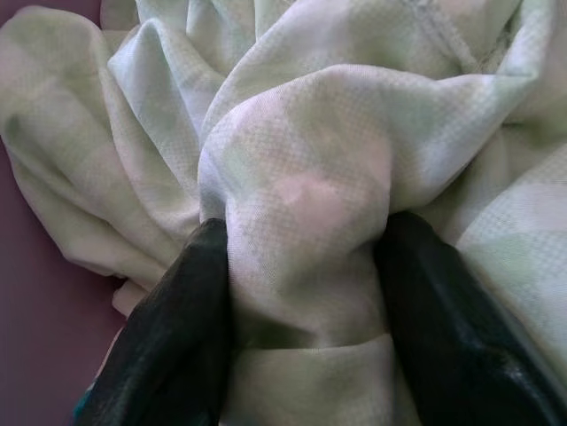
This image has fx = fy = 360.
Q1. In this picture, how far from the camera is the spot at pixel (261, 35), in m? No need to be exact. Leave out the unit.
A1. 0.09

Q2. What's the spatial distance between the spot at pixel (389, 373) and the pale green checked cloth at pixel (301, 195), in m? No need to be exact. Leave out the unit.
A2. 0.04

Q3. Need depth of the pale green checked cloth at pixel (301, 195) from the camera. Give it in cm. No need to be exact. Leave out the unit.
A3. 7

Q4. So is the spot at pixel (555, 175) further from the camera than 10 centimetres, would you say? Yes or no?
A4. No.

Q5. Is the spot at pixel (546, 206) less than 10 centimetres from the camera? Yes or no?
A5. Yes.

